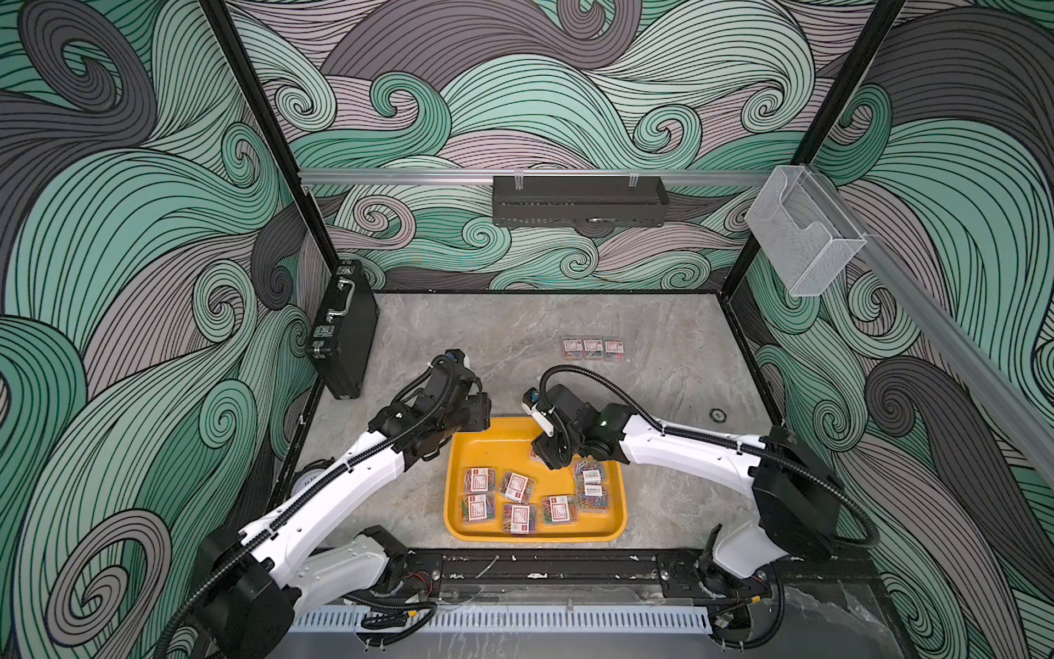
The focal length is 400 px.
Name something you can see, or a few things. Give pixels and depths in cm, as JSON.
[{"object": "paper clip box eleven", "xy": [572, 348], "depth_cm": 106.7}, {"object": "paper clip box five", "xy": [515, 486], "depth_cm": 83.1}, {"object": "paper clip box three", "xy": [593, 348], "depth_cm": 107.4}, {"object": "paper clip box four", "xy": [478, 481], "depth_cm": 84.0}, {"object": "paper clip box seven", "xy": [519, 519], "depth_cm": 78.8}, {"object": "black briefcase with metal handle", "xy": [340, 344], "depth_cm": 86.6}]
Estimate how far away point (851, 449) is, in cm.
82.0
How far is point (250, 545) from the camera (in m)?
0.403
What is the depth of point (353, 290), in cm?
94.4
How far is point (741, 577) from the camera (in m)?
0.613
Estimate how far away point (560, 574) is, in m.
0.757
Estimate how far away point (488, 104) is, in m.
0.866
